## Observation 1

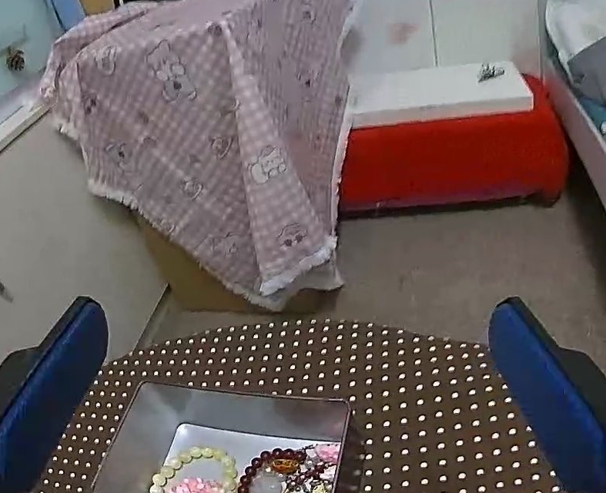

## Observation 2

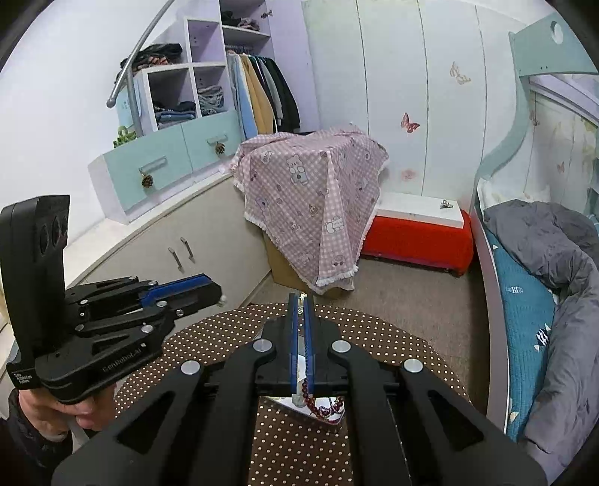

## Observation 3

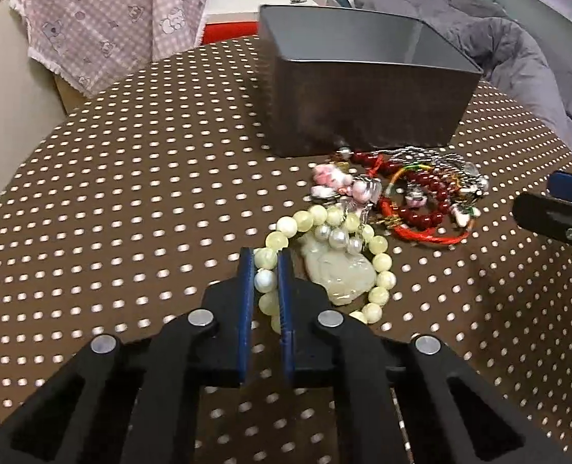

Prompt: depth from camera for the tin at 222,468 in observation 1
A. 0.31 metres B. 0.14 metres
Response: A

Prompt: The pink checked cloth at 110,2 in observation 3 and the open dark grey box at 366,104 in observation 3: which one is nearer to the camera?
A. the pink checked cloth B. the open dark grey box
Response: B

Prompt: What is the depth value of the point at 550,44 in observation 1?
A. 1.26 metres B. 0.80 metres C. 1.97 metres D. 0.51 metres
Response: A

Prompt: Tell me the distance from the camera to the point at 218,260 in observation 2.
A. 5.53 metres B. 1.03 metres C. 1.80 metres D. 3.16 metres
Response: B

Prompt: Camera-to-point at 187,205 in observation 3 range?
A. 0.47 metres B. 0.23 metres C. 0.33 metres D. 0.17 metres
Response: D

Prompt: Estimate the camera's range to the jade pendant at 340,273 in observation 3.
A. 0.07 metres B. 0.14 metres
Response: B

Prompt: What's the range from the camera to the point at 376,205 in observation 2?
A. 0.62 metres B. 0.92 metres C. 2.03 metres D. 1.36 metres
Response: D

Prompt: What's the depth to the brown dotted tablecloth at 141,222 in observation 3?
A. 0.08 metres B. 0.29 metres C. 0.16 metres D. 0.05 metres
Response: C

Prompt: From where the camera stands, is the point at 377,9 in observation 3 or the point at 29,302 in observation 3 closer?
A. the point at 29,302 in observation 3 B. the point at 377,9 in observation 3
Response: A

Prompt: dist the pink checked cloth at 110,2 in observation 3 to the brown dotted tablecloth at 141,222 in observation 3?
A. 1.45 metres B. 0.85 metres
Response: B

